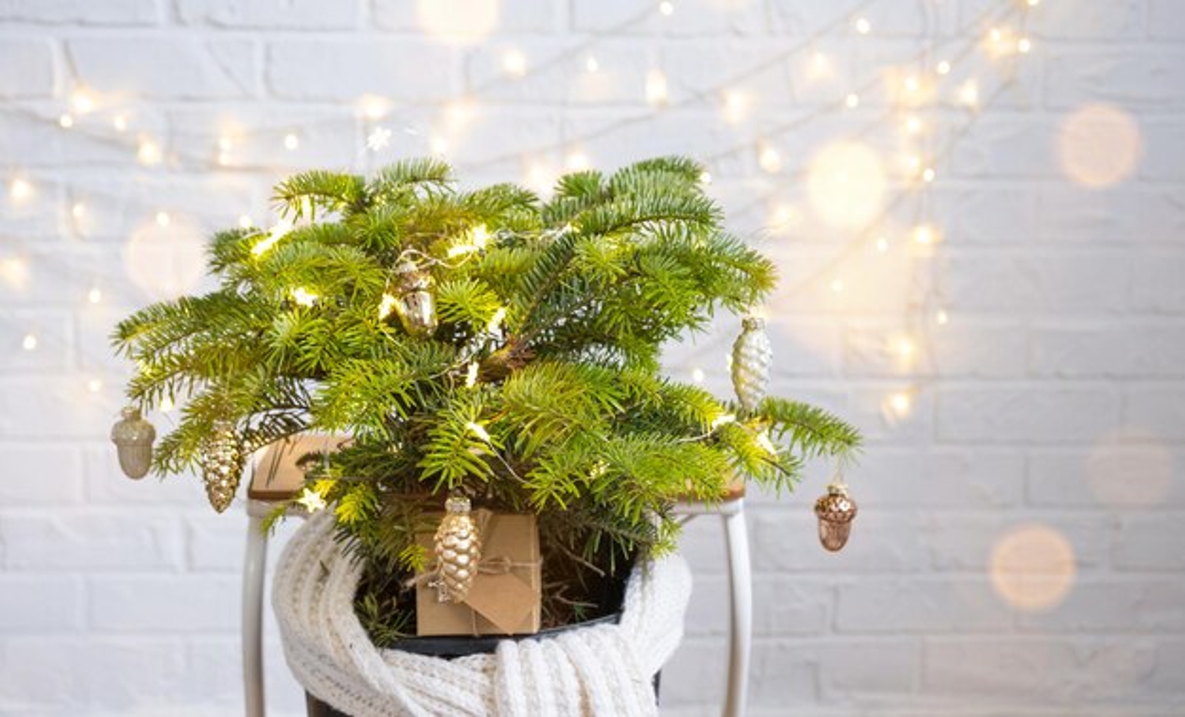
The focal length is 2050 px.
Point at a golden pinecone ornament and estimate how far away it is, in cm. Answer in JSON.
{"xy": [457, 551], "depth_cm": 135.6}
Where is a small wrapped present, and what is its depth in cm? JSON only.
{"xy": [491, 583], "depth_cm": 140.8}
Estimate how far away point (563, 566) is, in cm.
154.1
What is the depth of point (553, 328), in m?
1.470
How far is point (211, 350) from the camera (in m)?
1.435
